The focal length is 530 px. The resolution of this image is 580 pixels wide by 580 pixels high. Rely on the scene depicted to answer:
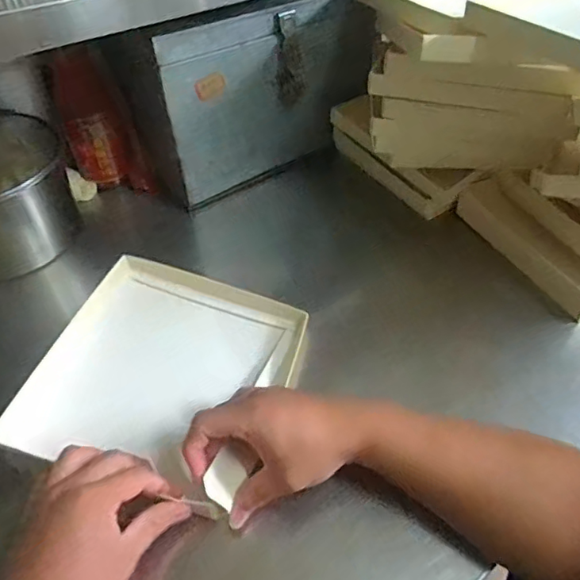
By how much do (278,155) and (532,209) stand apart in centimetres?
36.3

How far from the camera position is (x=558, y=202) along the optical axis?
588mm

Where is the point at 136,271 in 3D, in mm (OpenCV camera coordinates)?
(-173, -25, 634)

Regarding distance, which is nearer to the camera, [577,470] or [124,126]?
[577,470]

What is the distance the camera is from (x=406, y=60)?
1.813 feet

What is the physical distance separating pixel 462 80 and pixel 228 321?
37.1 cm

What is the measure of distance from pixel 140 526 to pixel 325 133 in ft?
1.869

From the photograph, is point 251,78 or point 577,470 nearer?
point 577,470

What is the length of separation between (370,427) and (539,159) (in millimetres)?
394

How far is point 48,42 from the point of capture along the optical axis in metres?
0.682

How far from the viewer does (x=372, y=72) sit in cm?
58.2

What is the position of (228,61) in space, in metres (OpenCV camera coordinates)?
(-0.075, -0.281, 0.633)

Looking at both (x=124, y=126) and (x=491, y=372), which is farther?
(x=124, y=126)

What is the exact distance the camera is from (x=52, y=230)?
0.703m

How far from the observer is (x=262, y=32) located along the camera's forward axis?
2.088 ft

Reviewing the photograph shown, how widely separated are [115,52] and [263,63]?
0.647 ft

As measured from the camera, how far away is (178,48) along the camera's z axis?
590mm

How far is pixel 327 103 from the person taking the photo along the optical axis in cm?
75.5

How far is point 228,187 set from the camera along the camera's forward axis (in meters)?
0.762

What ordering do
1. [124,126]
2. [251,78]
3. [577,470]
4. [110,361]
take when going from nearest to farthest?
[577,470] < [110,361] < [251,78] < [124,126]

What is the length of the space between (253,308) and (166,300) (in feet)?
0.321

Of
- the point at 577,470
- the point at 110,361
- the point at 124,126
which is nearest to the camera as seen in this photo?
the point at 577,470

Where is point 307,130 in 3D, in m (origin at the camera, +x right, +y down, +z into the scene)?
(0.028, -0.241, 0.777)
